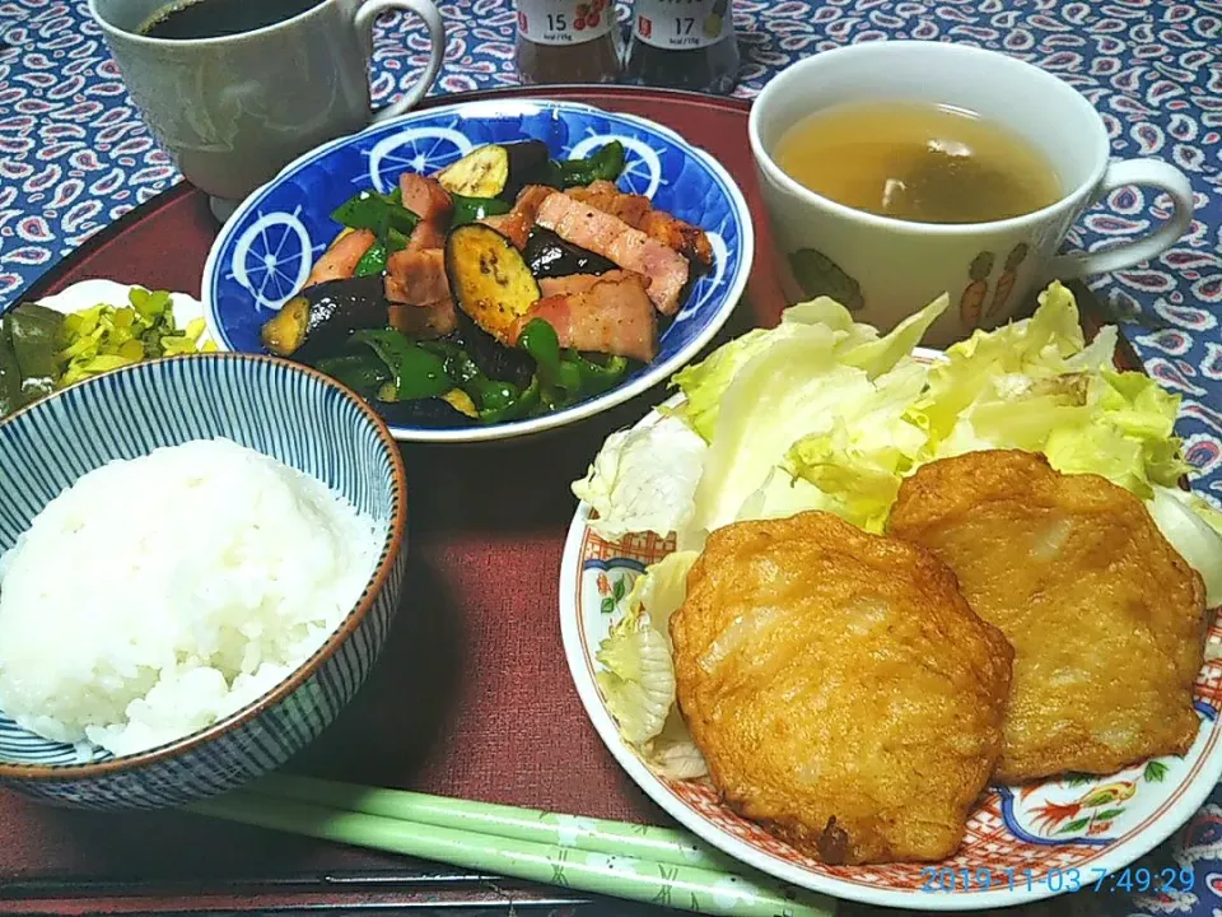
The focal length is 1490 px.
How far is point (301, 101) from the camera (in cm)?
51.0
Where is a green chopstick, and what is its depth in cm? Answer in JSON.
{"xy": [504, 820], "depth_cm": 36.0}
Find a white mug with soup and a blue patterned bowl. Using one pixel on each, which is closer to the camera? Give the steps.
White mug with soup: at (937, 182), depth ≈ 47.6 cm
Blue patterned bowl: at (439, 142), depth ≈ 53.1 cm
Comparison: 47.6 < 53.1
Answer: white mug with soup
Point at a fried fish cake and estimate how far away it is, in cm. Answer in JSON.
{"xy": [840, 688], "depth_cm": 33.7}
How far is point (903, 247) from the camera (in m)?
0.428
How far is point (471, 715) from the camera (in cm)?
39.1
